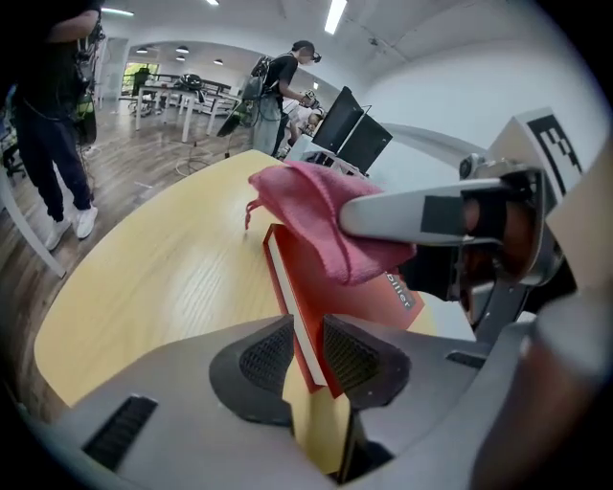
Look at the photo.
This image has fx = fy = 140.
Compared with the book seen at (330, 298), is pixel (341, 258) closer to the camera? Yes
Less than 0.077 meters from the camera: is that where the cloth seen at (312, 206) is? No
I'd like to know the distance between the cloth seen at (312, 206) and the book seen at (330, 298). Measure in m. 0.09 meters
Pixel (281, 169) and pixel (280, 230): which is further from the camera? Pixel (280, 230)
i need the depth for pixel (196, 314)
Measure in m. 0.10 meters
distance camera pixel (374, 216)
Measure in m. 0.08 meters
